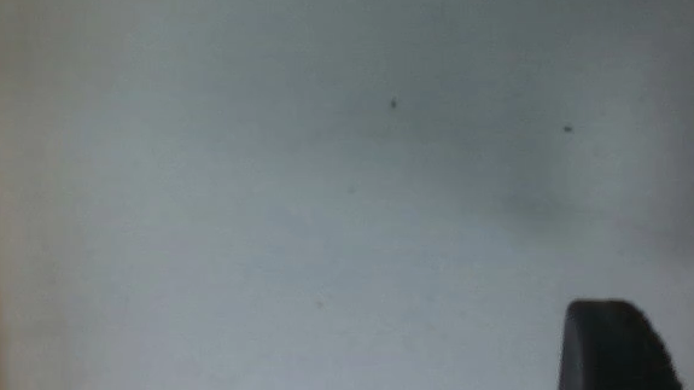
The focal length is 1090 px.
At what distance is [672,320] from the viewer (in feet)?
0.47

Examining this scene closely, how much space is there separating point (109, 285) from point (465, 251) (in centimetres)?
4.5

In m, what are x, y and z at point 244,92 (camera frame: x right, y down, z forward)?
(-0.013, -0.013, 0.135)

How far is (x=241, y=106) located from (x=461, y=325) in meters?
0.04

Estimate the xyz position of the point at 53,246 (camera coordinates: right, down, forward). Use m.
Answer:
(-0.036, 0.006, 0.138)

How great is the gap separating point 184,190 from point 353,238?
0.02m

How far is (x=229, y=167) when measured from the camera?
137 mm

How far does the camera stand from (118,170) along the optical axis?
0.14 metres

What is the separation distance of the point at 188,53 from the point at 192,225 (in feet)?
0.07

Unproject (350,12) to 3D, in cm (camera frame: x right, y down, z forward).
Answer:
(0.0, -2.3, 13.3)

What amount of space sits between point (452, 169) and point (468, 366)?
26mm

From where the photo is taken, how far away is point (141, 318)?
0.14 meters

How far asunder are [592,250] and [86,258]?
64mm

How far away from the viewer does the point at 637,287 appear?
0.464 feet

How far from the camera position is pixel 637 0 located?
134 millimetres

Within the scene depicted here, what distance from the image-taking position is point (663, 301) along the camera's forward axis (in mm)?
142

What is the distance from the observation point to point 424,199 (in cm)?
13.8

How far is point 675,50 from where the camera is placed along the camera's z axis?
0.445 feet
